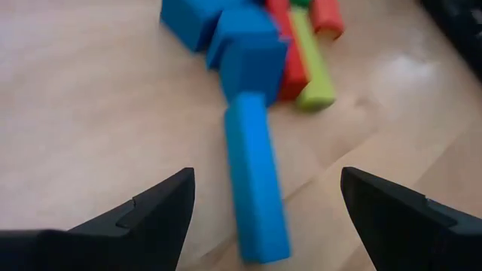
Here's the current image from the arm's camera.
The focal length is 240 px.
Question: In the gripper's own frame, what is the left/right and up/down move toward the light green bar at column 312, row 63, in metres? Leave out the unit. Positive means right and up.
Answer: 0.036, 0.047

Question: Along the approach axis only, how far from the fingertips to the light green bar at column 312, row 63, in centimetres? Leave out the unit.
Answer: 7.2

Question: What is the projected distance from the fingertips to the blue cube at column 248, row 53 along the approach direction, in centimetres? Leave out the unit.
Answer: 3.2

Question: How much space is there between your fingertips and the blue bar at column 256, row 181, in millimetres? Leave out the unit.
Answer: 4

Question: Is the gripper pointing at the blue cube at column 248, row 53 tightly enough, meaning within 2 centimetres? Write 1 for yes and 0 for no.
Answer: 0

